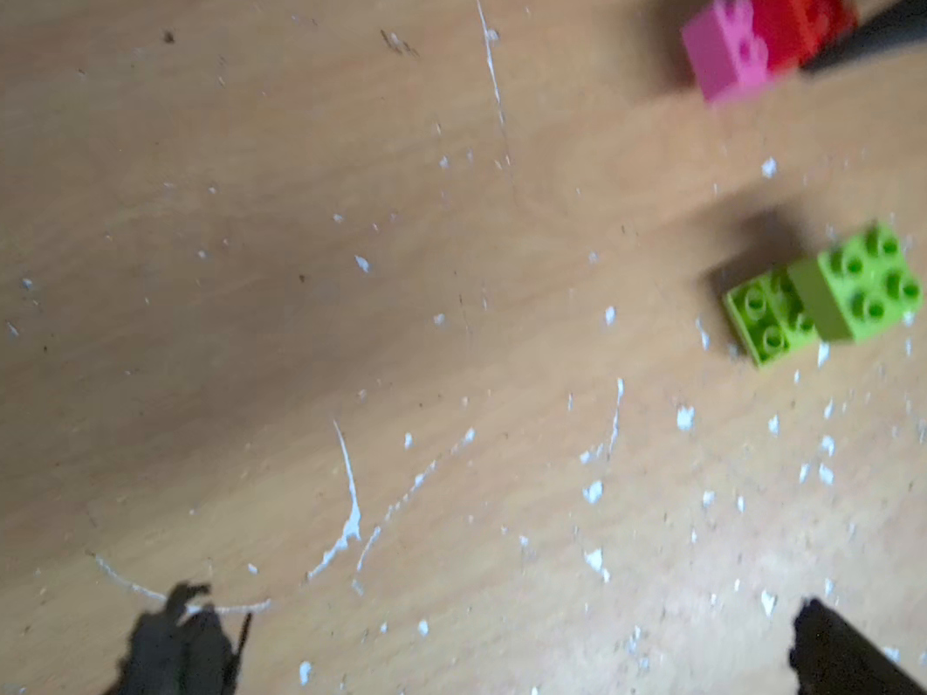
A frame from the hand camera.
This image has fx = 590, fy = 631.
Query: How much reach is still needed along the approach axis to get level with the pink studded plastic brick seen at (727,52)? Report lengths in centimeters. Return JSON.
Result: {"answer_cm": 19.0}
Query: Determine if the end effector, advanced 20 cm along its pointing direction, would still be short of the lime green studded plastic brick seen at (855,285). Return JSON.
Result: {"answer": false}
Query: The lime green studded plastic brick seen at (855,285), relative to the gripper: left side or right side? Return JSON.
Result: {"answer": "right"}
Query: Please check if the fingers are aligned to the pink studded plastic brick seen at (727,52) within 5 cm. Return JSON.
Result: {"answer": false}
